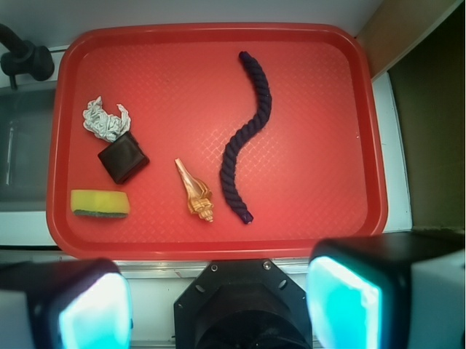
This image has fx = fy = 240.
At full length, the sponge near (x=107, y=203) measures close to 64 mm.
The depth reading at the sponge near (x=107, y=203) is 257 mm.
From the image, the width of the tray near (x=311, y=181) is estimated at 405 mm.
